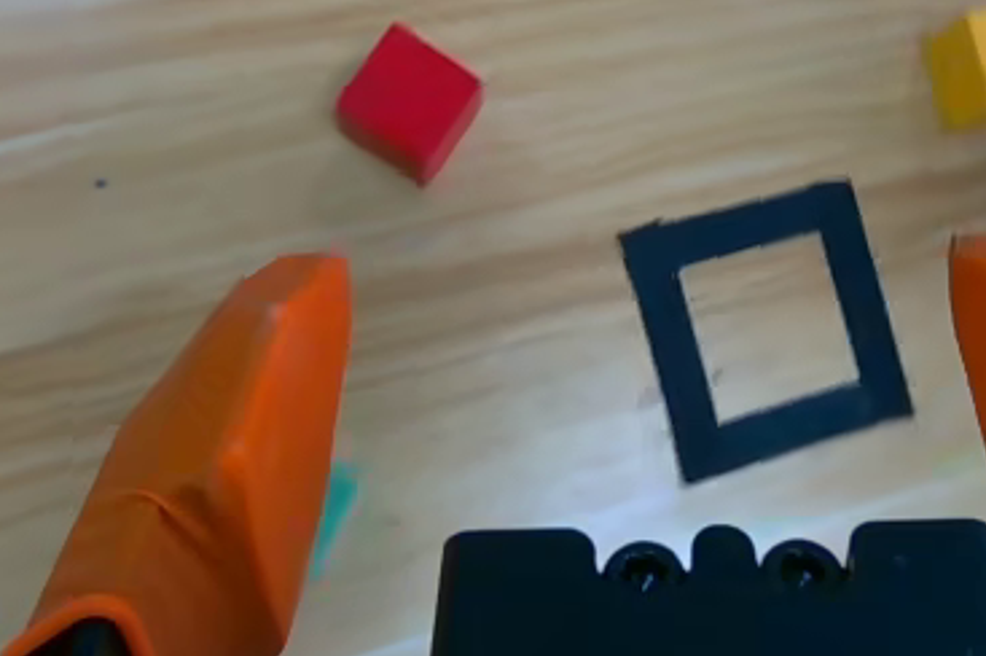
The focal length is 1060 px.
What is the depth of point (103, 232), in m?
0.398
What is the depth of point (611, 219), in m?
0.427
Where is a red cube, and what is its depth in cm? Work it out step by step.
Pixel: (412, 100)
Edge pixels: (359, 70), (460, 137)
Size in the image = √((460 − 359)² + (137 − 70)²) = 121 px
True size ≈ 4.3 cm
Depth = focal length × true size ÷ size in the image = 1060 × 4.3 ÷ 121 = 37.7 cm
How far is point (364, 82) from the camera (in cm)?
38.0
